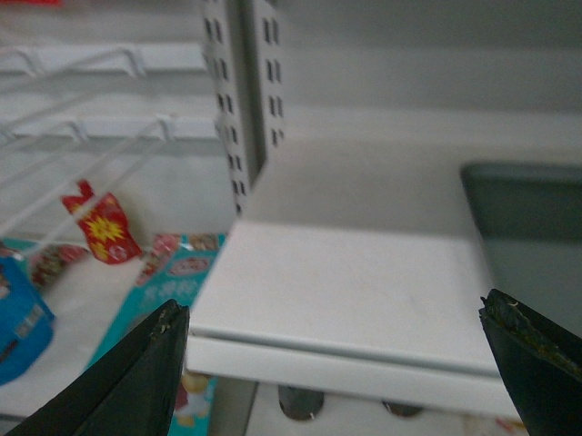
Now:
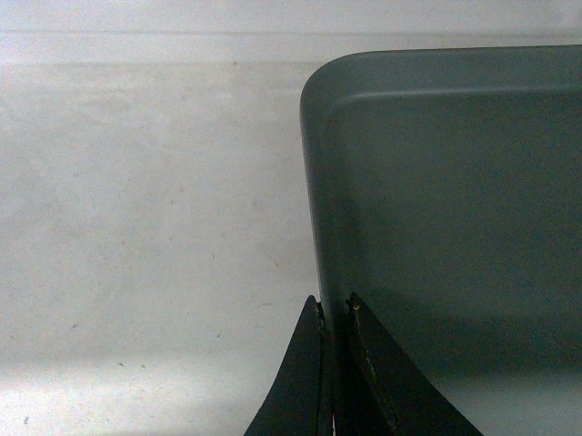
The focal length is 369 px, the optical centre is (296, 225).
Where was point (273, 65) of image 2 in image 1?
[420, 143]
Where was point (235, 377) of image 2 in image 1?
[412, 244]
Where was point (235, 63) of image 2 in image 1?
[399, 141]
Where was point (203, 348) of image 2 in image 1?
[397, 235]
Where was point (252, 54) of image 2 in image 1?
[409, 137]
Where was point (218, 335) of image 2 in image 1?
[403, 233]
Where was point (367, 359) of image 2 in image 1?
on the gripper
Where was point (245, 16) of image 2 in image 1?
[410, 119]
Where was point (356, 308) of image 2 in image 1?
on the gripper
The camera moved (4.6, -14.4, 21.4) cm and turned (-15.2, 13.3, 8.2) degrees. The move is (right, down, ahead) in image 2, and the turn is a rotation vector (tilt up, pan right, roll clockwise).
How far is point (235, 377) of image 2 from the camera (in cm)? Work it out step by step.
Same point in image 1: (412, 244)
Lens distortion: small
Corrected for the turn = (412, 244) rotated by (15.2, -13.3, -8.2) degrees = (319, 136)
Disparity in y = 136 − 377 = -241 px
Pixels from centre = 136 − 225 = -89 px
Depth = (focal length × move down − pixels from centre × move ahead) ÷ disparity = (369 × (-14.4) − (-89) × 21.4) ÷ (-241) = (-5313.6 − (-1904.6)) ÷ (-241) = -3409 ÷ (-241) = 14.1 cm
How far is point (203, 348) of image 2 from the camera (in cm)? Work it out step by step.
Same point in image 1: (397, 235)
Lens distortion: small
Corrected for the turn = (397, 235) rotated by (15.2, -13.3, -8.2) degrees = (304, 128)
Disparity in y = 128 − 348 = -220 px
Pixels from centre = 128 − 225 = -97 px
Depth = (focal length × move down − pixels from centre × move ahead) ÷ disparity = (369 × (-14.4) − (-97) × 21.4) ÷ (-220) = (-5313.6 − (-2075.8)) ÷ (-220) = -3237.8 ÷ (-220) = 14.7 cm
